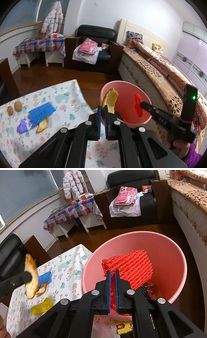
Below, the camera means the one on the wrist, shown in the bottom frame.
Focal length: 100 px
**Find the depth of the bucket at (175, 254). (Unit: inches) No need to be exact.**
about 7 in

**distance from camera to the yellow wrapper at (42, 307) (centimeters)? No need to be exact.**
about 22 cm

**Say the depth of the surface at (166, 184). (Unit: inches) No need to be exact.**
about 28 in

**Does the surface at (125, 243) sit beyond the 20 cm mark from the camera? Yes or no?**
yes

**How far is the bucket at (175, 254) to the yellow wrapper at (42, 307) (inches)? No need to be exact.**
about 15 in

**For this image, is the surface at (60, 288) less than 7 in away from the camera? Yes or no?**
no

